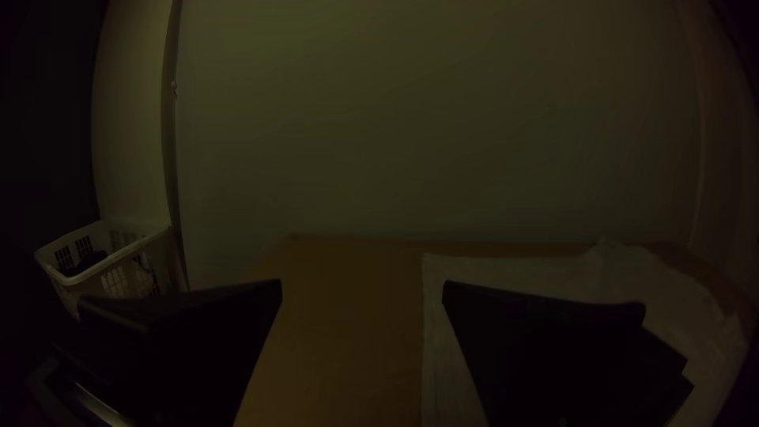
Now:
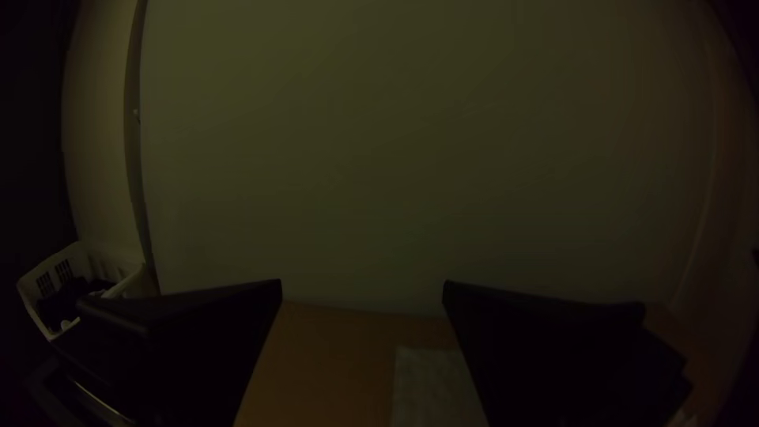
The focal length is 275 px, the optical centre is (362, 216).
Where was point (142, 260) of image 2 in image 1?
[168, 223]
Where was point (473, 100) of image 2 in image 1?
[463, 42]
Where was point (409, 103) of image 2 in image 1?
[412, 46]
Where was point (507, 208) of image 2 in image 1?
[506, 127]
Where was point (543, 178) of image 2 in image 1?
[534, 102]
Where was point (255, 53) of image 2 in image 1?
[286, 19]
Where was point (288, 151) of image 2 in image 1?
[316, 89]
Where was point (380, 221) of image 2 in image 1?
[397, 142]
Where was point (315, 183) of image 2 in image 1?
[339, 113]
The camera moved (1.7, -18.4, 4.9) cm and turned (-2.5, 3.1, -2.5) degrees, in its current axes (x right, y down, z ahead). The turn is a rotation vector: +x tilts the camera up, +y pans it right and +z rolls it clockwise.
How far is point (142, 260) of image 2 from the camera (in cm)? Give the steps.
Same point in image 1: (168, 223)
Lens distortion: too large to triangulate
Depth by eye ≈ 61.5 cm
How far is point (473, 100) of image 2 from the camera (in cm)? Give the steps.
Same point in image 1: (463, 42)
Lens distortion: too large to triangulate
Depth by eye ≈ 41.2 cm
